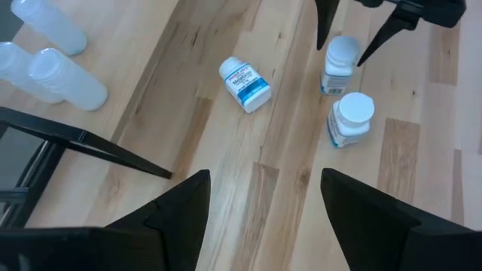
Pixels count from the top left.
Question: How long is the small pale-capped medicine bottle at column 246, row 86, as best you can tell?
Options: 43 millimeters | 90 millimeters | 189 millimeters | 21 millimeters
Answer: 90 millimeters

Question: Between the white cap at column 343, row 47 and the small pale-capped medicine bottle at column 246, row 86, what's the distance?
Options: 141 millimeters | 235 millimeters | 393 millimeters | 656 millimeters
Answer: 141 millimeters

Question: For a two-finger grasp, how wide is the white cap at column 343, row 47?
Options: 26 millimeters | 39 millimeters
Answer: 39 millimeters

Question: How much jaw opening does the small pale-capped medicine bottle at column 246, row 86 require?
Options: 81 millimeters | 31 millimeters | 51 millimeters
Answer: 51 millimeters

